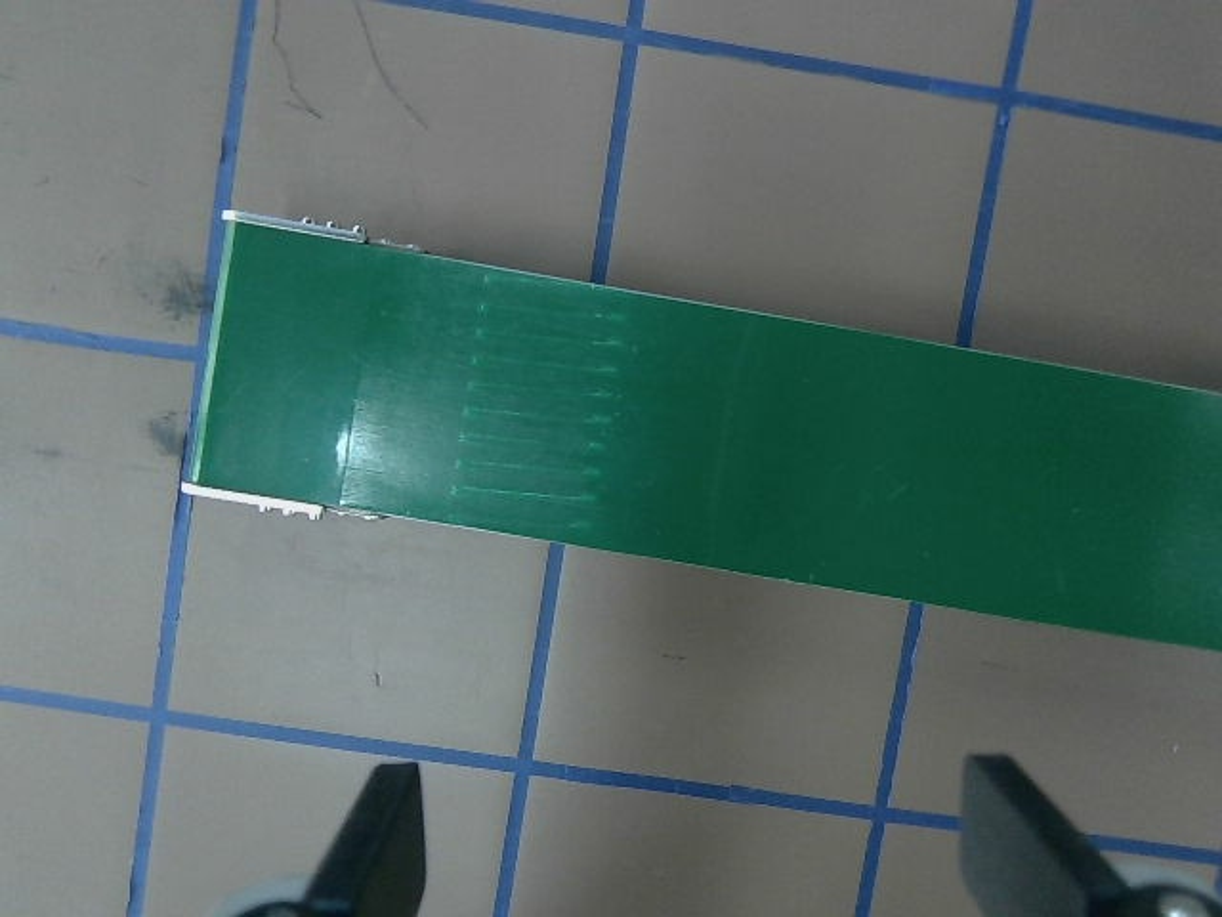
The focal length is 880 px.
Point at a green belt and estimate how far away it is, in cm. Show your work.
Pixel: (388, 381)
Edge pixels: (703, 563), (746, 311)
Apparent span = sqrt((746 - 703)**2 + (563 - 311)**2) = 256 px
Physical span ~ 14.7 cm
Depth = focal length * physical span / apparent span = 880 * 14.7 / 256 = 50.5 cm
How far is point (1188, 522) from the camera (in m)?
0.52
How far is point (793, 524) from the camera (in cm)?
51.3
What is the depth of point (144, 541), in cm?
57.4
